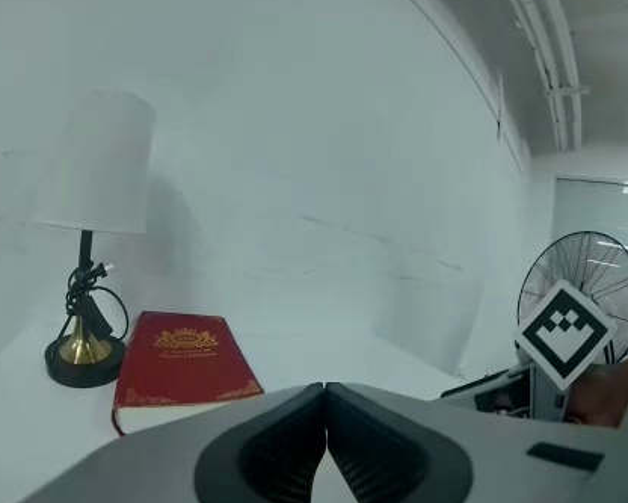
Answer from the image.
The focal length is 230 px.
From the viewpoint of this photo, the spot at pixel 144,178 is 26.5 cm away.
The image puts the spot at pixel 344,129 at a depth of 57.8 cm.
When the spot at pixel 501,248 and the spot at pixel 332,324 are compared by camera distance, the farther is the spot at pixel 501,248.
Comparing how far the spot at pixel 252,340 and the spot at pixel 222,364 are from the camera, the farther is the spot at pixel 252,340.
The spot at pixel 409,298 sits 82.2 cm from the camera.
The spot at pixel 409,298 and the spot at pixel 501,248 sit about 118.1 cm from each other.
